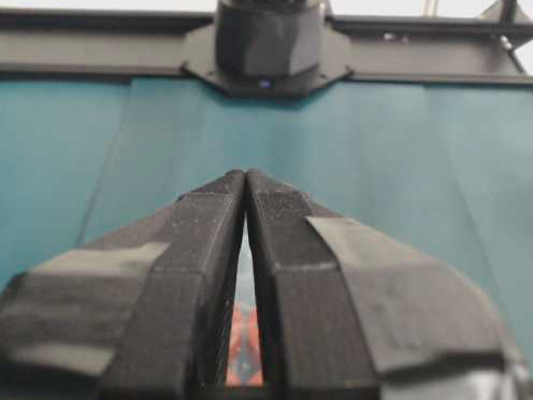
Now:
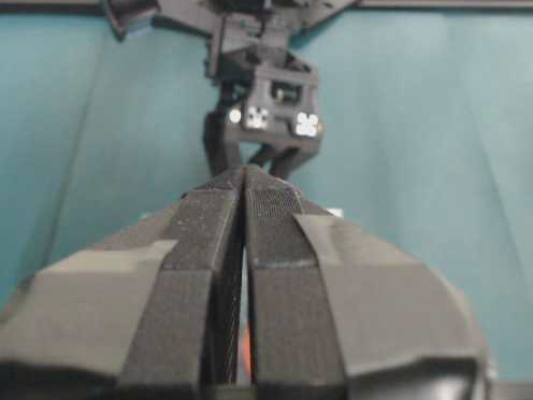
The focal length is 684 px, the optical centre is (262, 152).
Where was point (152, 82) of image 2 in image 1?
[167, 133]
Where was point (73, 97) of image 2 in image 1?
[98, 143]
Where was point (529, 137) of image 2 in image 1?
[499, 179]
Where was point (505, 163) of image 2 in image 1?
[478, 198]
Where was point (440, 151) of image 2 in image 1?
[420, 188]
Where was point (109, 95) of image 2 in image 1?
[129, 141]
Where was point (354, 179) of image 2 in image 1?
[344, 207]
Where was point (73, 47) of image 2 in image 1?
[99, 106]
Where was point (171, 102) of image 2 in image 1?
[184, 148]
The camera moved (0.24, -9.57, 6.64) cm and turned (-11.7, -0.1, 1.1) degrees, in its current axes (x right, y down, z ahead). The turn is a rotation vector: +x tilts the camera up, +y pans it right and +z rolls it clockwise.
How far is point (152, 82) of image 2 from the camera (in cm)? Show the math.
Match in image 1: (167, 133)
Lens distortion: small
Corrected for the turn = (167, 133) rotated by (11.7, 0.1, -1.1) degrees = (164, -8)
Disparity in y = -8 - 82 = -90 px
Pixels from centre = -8 - 152 = -160 px
Depth = (focal length × move down - pixels from centre × move ahead) / disparity = (684 × (-9.57) - (-160) × 6.64) / (-90) = (-6545.88 - (-1062.4)) / (-90) = -5483.48 / (-90) = 60.9 cm
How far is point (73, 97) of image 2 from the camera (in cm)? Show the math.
Match in image 1: (98, 143)
Lens distortion: small
Corrected for the turn = (98, 143) rotated by (11.7, 0.1, -1.1) degrees = (94, 4)
Disparity in y = 4 - 97 = -93 px
Pixels from centre = 4 - 152 = -148 px
Depth = (focal length × move down - pixels from centre × move ahead) / disparity = (684 × (-9.57) - (-148) × 6.64) / (-93) = (-6545.88 - (-982.72)) / (-93) = -5563.16 / (-93) = 59.8 cm
